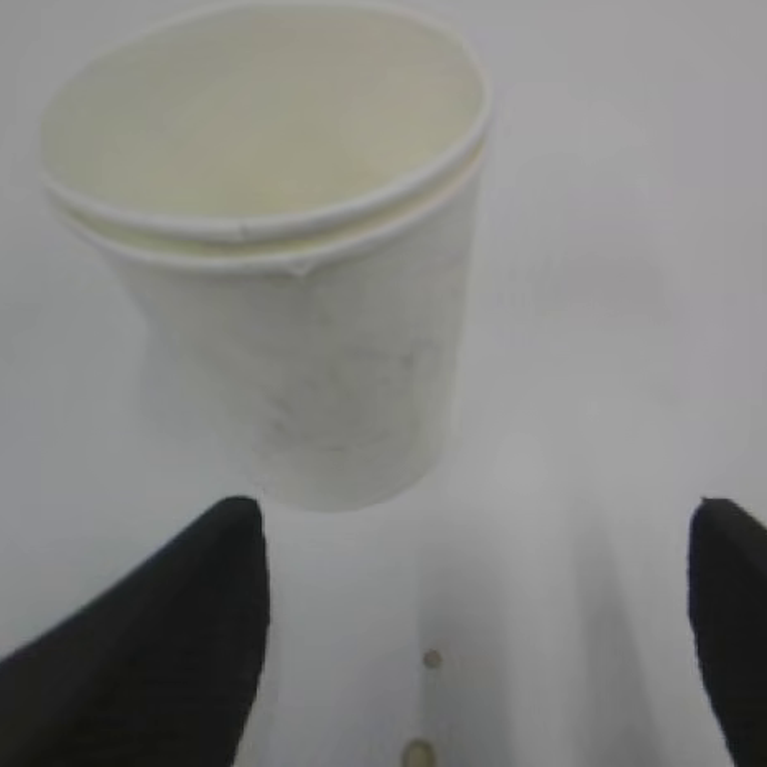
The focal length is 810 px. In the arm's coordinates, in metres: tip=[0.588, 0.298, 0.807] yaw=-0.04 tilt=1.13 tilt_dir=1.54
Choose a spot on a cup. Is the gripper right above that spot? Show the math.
Cup: at (290, 257)
Where the gripper would land: (480, 690)
Gap right in the image ≈ -0.027 m
Gap up in the image ≈ 0.032 m
Image right, in the arm's axes = (cos(yaw), sin(yaw)) = (cos(-0.04), sin(-0.04)) = (0.999, -0.040)
Image up, in the arm's axes = (-sin(yaw), cos(yaw)) = (0.040, 0.999)
Move = gap right · image right + gap up · image up = -0.027 · (0.999, -0.040) + 0.032 · (0.040, 0.999) = (-0.026, 0.033) m
Target = tip + move = (0.588, 0.298) + (-0.026, 0.033) = (0.562, 0.331) m
Length of the move = √((-0.026)² + 0.033²) = 0.042 m
Lined up (within 0.02 m)? 0.042 ≥ 0.02, so no
